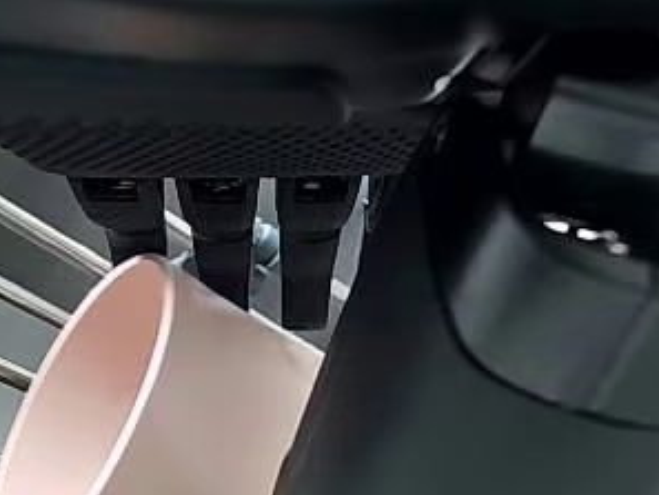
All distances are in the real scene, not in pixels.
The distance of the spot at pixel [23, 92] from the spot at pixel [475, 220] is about 4 centimeters.
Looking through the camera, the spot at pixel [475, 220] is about 6 centimeters away.
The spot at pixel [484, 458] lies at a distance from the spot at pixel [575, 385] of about 1 centimeter.
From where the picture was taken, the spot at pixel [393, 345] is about 7 centimeters away.
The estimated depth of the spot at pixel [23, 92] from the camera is 6 centimeters.
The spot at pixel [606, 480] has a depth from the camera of 7 centimeters.
